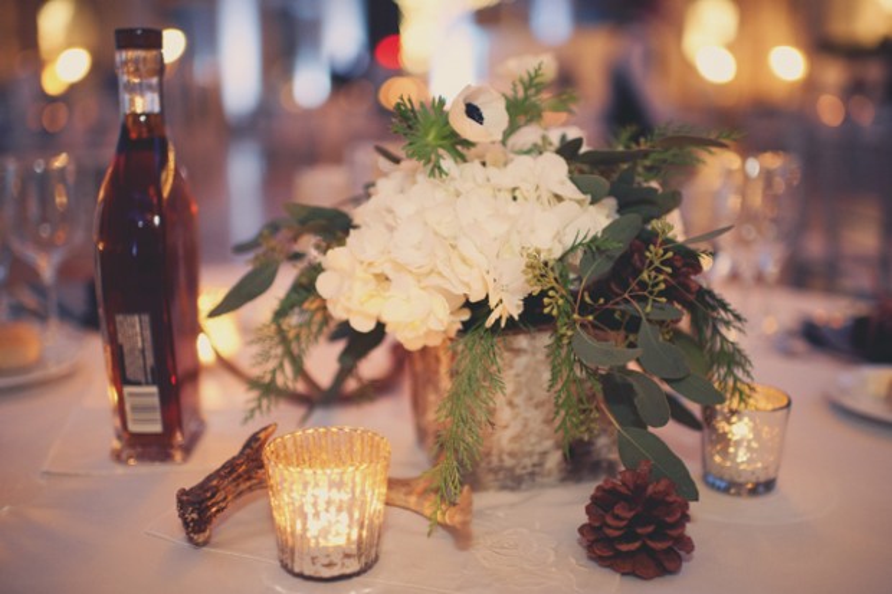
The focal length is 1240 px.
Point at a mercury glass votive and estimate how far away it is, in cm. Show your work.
Pixel: (327, 499)
Opposite edges: (325, 578), (330, 427)
Span in the image = √((330 − 325)² + (578 − 427)²) = 151 px
True span ≈ 8.3 cm
Distance from the camera = focal length × true span / span in the image = 1240 × 8.3 / 151 = 68.2 cm
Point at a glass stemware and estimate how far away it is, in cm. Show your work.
Pixel: (768, 223)
Opposite edges: (761, 330), (774, 151)
Span in the image = √((774 − 761)² + (330 − 151)²) = 179 px
True span ≈ 16.2 cm
Distance from the camera = focal length × true span / span in the image = 1240 × 16.2 / 179 = 112.2 cm
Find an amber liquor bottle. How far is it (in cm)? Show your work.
Pixel: (146, 271)
Opposite edges: (137, 29), (158, 460)
Span in the image = √((158 − 137)² + (460 − 29)²) = 432 px
True span ≈ 28.1 cm
Distance from the camera = focal length × true span / span in the image = 1240 × 28.1 / 432 = 80.7 cm
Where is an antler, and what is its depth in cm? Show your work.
Pixel: (255, 478)
Opposite edges: (180, 489), (471, 498)
Span in the image = √((471 − 180)² + (498 − 489)²) = 291 px
True span ≈ 16.9 cm
Distance from the camera = focal length × true span / span in the image = 1240 × 16.9 / 291 = 72.0 cm
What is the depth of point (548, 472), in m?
0.793
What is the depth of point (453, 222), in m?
0.724
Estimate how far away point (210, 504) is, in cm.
71.4
